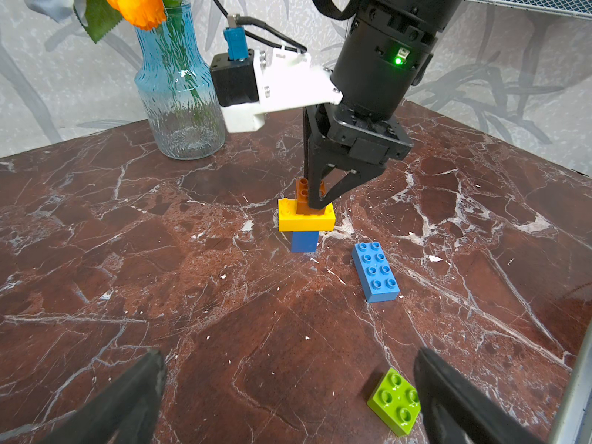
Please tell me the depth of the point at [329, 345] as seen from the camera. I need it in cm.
24.8
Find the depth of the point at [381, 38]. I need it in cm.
15.9
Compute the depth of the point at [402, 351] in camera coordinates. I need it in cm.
24.8
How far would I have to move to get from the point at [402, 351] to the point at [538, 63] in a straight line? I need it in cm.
64.1
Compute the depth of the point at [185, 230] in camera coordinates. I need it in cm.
32.9
